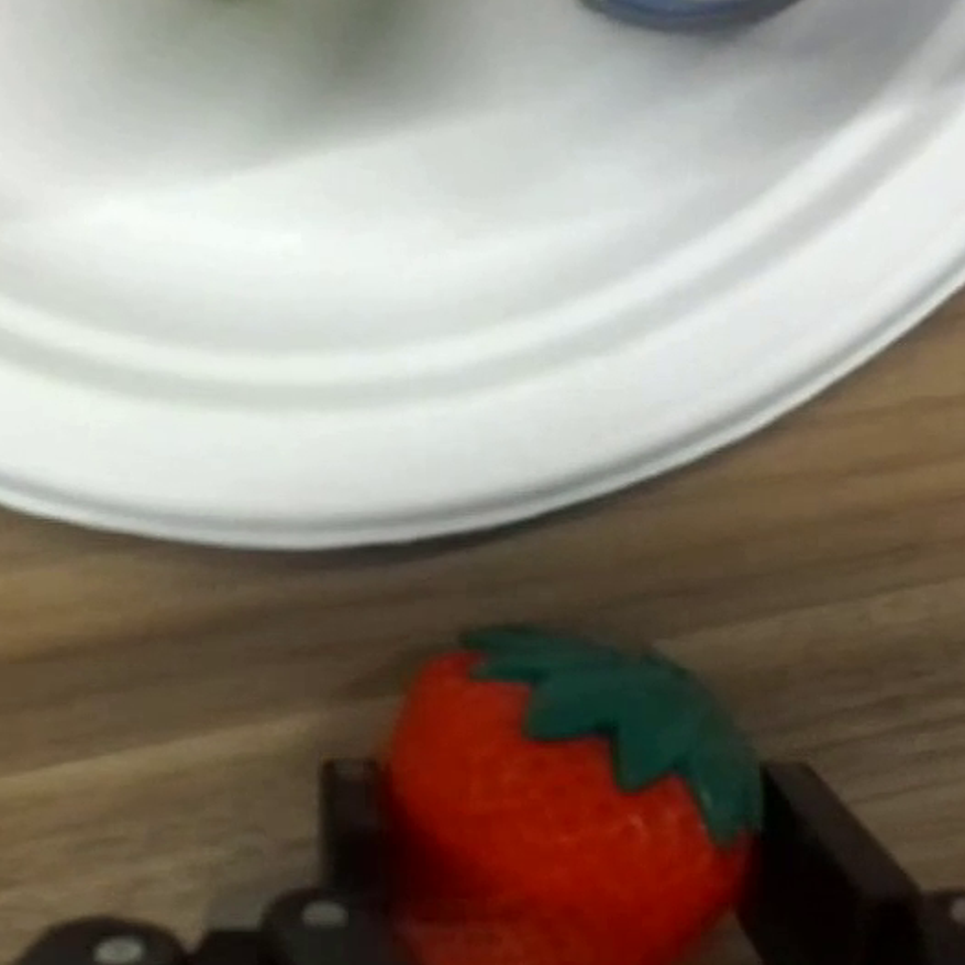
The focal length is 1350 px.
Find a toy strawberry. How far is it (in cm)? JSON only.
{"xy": [564, 848], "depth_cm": 14.4}
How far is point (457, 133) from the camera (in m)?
0.158
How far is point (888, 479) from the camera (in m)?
0.177
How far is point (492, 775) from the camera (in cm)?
14.7
